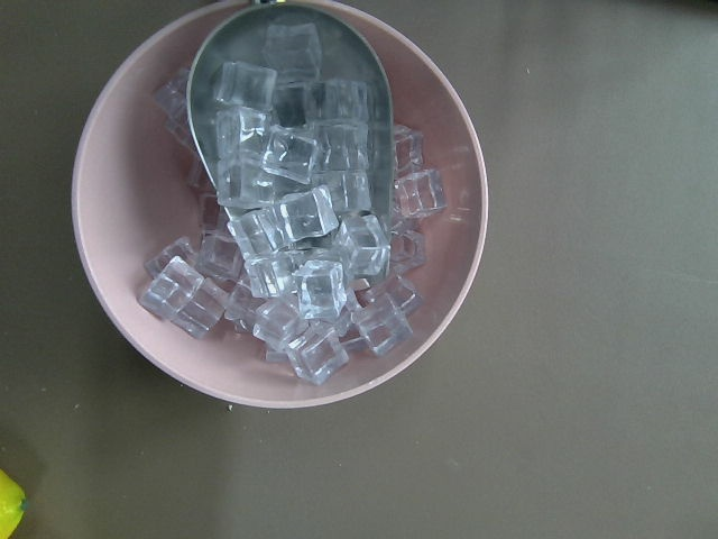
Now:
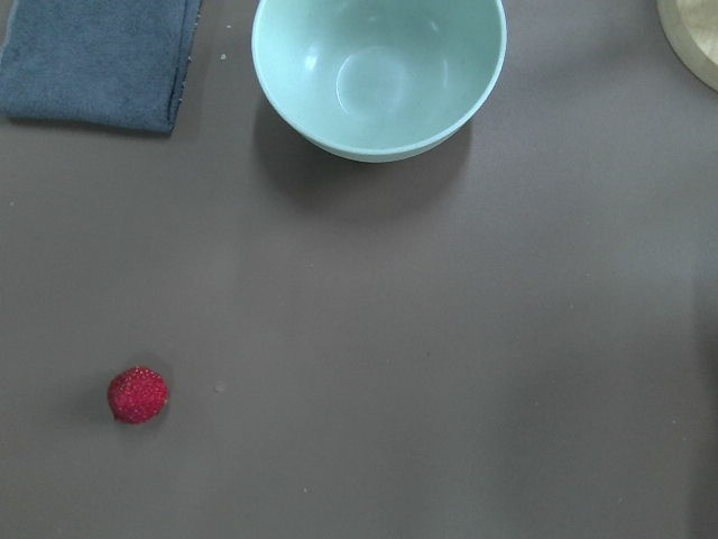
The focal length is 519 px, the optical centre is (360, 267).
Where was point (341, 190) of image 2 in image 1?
out of view
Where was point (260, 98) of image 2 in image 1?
out of view
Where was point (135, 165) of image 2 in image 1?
out of view
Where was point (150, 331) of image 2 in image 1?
out of view
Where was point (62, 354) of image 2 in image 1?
out of view
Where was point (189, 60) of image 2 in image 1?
out of view
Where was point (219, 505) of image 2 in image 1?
out of view
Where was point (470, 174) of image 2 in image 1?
out of view
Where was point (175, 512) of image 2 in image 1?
out of view
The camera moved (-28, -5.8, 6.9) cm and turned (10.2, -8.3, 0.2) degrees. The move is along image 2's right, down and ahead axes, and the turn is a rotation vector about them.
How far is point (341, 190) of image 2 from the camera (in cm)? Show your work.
Match in image 1: out of view, so can't triangulate
Depth by eye ≈ 32.0 cm
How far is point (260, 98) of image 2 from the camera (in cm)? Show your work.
Match in image 1: out of view, so can't triangulate
Depth by eye ≈ 33.3 cm
